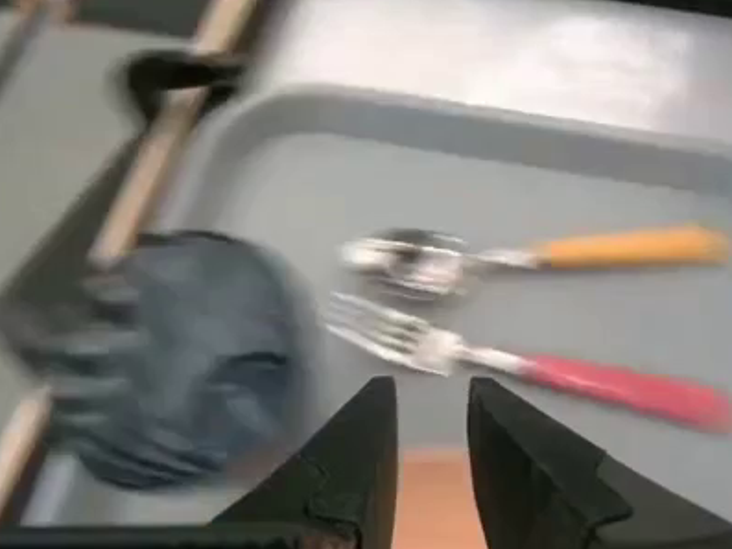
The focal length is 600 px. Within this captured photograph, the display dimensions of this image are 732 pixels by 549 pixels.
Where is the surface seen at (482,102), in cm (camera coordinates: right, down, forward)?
(8.3, -12.2, 42.8)

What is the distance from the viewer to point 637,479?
0.067 m

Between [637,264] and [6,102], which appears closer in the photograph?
[637,264]

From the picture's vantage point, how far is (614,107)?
0.414 meters

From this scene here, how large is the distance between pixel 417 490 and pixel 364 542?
0.267 metres

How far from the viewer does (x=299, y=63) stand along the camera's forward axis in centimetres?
46.4

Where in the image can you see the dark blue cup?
(163,358)

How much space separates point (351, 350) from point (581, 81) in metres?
0.256

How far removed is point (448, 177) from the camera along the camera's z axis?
402 mm

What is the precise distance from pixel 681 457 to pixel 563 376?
7.4 centimetres

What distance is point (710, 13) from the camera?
441 millimetres

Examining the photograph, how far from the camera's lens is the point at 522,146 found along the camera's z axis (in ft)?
1.287

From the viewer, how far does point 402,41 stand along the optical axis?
0.464 meters

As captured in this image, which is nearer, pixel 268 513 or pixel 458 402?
pixel 268 513

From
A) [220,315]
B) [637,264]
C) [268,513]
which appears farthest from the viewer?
[637,264]

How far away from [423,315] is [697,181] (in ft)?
0.642

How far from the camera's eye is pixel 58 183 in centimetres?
144.7

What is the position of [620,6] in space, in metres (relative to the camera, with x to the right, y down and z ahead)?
(0.194, -0.204, 0.456)
